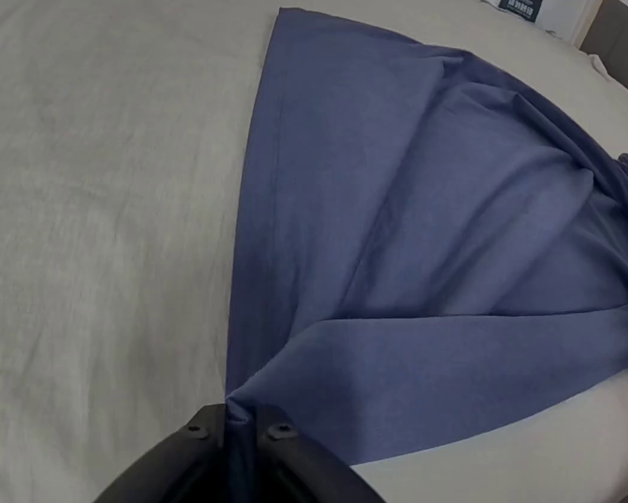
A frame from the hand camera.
| the point at [446, 252] to the point at [293, 348] depth separation | 2.1 inches. |
| viewer distance to the point at [409, 80] | 10.4 inches. |
| depth of the point at [18, 499] | 3.0 inches. |
| the point at [447, 95] → the point at [18, 499] length | 15.6 inches. |
| the point at [439, 394] range from camera | 5.4 inches. |
| the point at [380, 49] to the point at [409, 80] dist | 2.2 inches. |
| the point at [447, 95] depth from viewpoint | 10.9 inches. |
